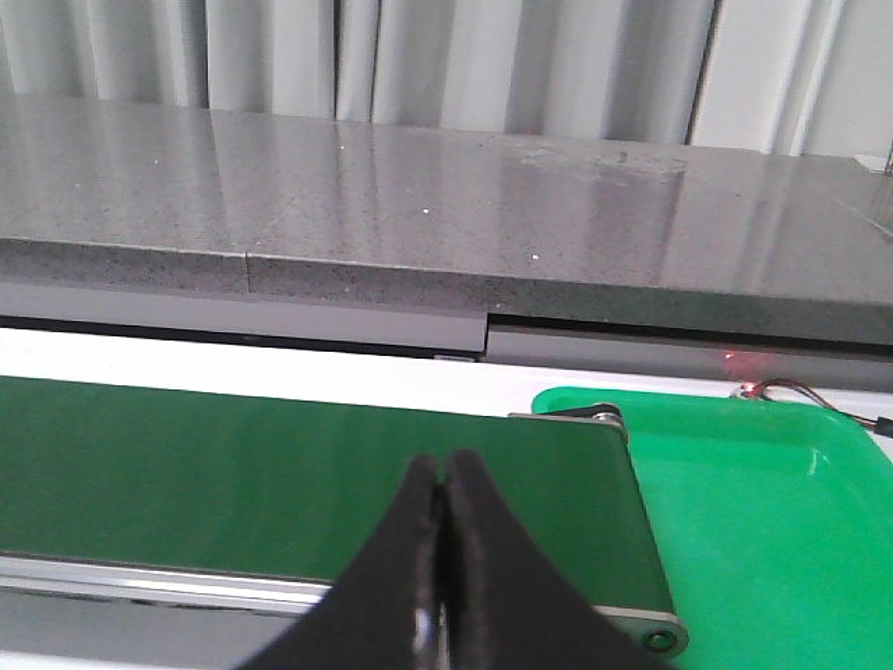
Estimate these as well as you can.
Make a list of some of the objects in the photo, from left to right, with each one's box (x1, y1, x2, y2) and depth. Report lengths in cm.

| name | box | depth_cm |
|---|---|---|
| dark green board | [0, 377, 673, 611] | 38.5 |
| green tray | [533, 388, 893, 670] | 48.3 |

